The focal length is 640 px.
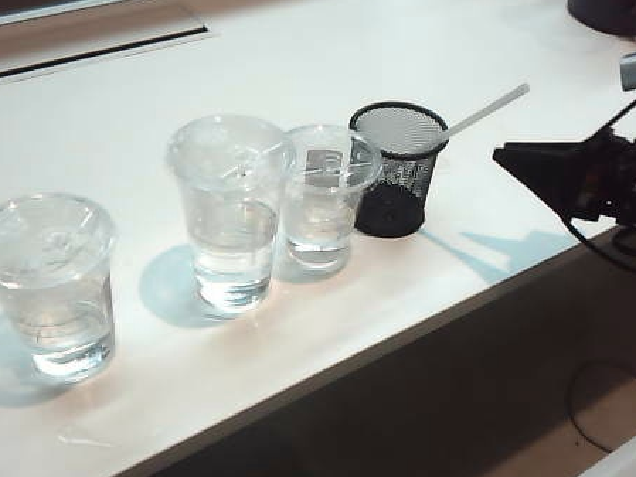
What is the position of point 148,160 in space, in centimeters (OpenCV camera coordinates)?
(-18.7, -8.6, 70.4)

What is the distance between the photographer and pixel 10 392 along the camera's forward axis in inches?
18.71

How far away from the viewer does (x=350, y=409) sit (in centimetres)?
132.9

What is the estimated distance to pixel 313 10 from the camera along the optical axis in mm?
1009

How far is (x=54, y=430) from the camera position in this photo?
45.5cm

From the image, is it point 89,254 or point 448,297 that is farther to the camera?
point 448,297

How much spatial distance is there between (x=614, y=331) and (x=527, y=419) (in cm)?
36.6

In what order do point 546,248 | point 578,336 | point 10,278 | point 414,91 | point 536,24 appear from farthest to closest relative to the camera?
point 578,336 > point 536,24 > point 414,91 > point 546,248 > point 10,278

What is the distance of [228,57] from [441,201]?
37.8cm

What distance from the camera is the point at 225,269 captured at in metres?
0.511

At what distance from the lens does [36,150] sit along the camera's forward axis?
70.0cm

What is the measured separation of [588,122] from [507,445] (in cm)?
73.7

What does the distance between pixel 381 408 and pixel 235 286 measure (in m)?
0.895

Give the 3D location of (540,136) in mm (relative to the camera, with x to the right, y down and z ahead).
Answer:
(265, -121, 799)

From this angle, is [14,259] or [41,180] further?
[41,180]

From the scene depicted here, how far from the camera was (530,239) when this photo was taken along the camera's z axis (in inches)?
25.91

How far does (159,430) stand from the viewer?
0.464m

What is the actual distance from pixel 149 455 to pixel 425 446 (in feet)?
3.082

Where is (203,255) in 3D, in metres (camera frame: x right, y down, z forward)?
(-0.091, 0.013, 0.505)

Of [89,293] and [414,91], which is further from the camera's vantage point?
[414,91]

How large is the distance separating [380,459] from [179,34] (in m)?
0.857

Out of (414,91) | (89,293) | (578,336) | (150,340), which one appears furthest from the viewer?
(578,336)

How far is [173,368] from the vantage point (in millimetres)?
505
